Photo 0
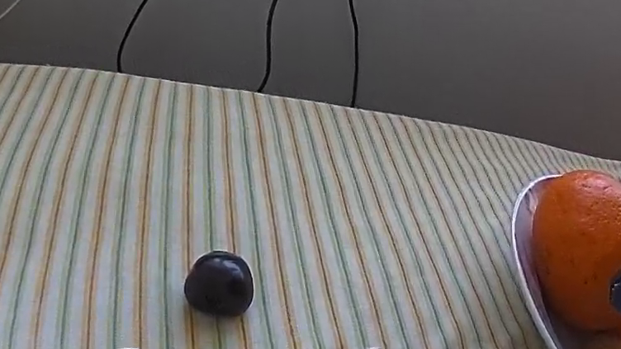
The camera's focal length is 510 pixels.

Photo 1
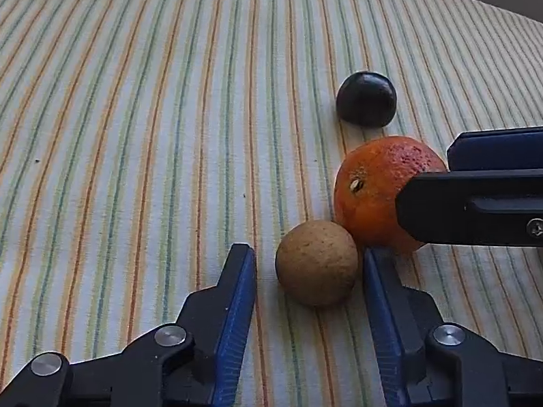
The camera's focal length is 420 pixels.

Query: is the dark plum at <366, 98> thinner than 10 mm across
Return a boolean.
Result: false
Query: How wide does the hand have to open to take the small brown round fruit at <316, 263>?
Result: The small brown round fruit at <316, 263> is approximately 23 mm in width.
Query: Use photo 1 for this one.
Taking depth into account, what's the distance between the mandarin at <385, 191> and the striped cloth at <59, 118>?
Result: Measured in 3D, the distance from the mandarin at <385, 191> to the striped cloth at <59, 118> is 116 mm.
